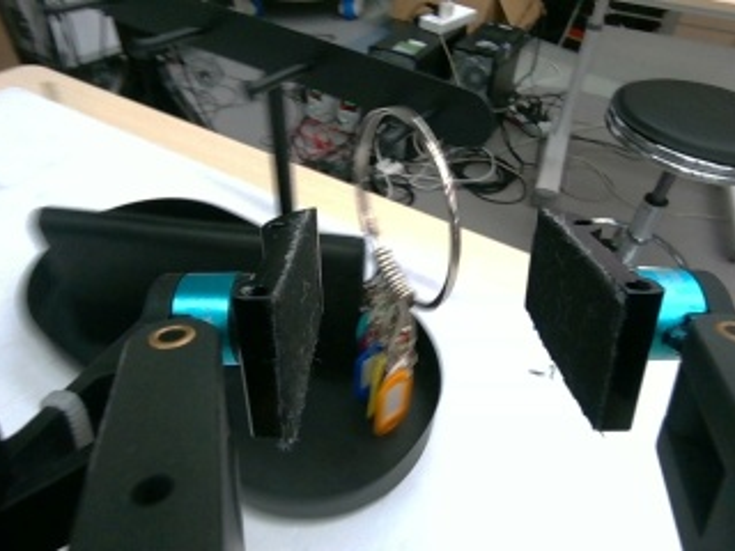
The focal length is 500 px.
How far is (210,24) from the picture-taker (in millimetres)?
248

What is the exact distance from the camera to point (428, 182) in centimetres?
167.1

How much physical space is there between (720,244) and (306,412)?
1603 mm

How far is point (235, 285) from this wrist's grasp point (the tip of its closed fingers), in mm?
44

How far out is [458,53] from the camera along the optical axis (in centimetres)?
157.8

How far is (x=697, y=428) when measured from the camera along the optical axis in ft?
0.237

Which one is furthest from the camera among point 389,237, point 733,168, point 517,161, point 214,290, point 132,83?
point 517,161

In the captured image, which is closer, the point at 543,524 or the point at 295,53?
the point at 295,53

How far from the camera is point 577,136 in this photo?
1911 millimetres

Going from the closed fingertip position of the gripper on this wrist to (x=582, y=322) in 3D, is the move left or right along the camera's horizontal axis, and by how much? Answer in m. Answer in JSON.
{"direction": "right", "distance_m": 0.026}

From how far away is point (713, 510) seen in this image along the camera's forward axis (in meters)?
0.061

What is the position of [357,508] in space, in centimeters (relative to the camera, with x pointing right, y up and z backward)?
(-0.5, -12.1, -25.9)

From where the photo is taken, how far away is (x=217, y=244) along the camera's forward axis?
273 mm

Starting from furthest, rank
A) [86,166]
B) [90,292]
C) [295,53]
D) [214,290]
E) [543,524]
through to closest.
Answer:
[86,166] > [90,292] > [543,524] > [295,53] > [214,290]

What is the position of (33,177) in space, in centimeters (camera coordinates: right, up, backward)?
(-30.8, 9.0, -46.8)

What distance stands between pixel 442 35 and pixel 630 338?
170.4 cm

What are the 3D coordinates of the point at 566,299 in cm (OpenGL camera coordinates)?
(3.9, -0.5, -9.6)

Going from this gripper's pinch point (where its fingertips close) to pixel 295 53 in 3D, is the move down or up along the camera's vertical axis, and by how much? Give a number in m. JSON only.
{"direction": "up", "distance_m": 0.108}

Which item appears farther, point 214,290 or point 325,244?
point 325,244

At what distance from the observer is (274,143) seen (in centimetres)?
28.6

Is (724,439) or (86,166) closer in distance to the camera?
(724,439)

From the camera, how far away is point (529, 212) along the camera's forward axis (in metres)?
1.568

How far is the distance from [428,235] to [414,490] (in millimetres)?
235

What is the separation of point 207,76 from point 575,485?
2.309 meters

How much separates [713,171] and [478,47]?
0.991 m

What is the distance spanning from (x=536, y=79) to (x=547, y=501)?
2236 mm

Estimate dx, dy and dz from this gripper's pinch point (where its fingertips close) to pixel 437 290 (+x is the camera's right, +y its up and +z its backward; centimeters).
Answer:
(4.1, -0.5, -26.8)
